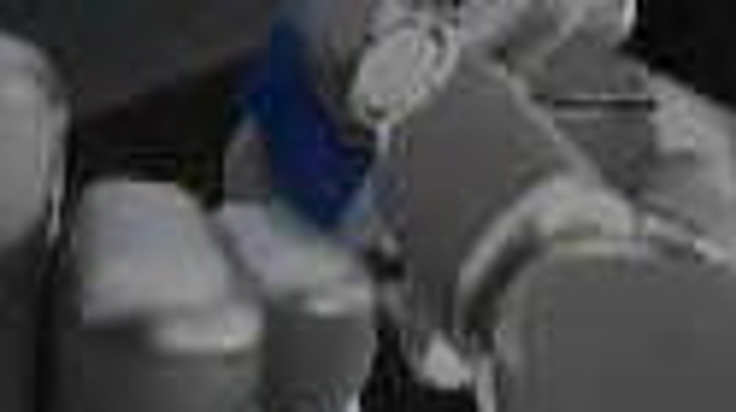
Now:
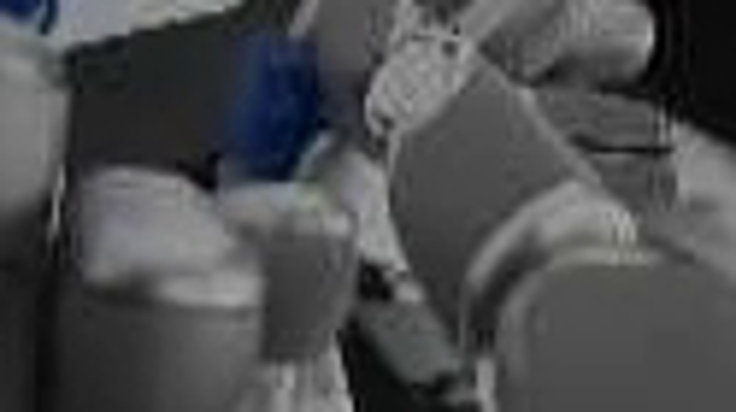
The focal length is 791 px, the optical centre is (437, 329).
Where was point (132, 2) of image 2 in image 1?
out of view
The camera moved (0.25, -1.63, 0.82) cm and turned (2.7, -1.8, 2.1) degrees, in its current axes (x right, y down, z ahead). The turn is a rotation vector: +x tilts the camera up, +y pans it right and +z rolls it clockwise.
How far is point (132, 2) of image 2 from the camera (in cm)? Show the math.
In image 1: out of view, so can't triangulate
Depth by eye: about 28.2 cm
